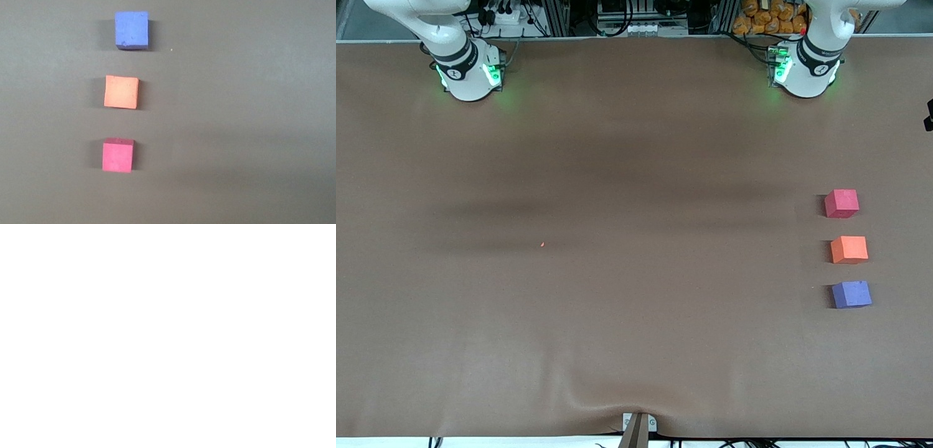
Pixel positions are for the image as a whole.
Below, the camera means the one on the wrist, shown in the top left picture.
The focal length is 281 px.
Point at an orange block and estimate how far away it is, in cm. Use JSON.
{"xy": [121, 91], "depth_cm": 54.7}
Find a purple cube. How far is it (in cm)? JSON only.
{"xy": [131, 30], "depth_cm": 52.0}
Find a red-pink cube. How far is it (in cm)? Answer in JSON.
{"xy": [118, 155], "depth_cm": 57.6}
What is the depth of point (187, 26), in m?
0.570
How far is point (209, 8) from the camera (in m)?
0.561
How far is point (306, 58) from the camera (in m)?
0.580
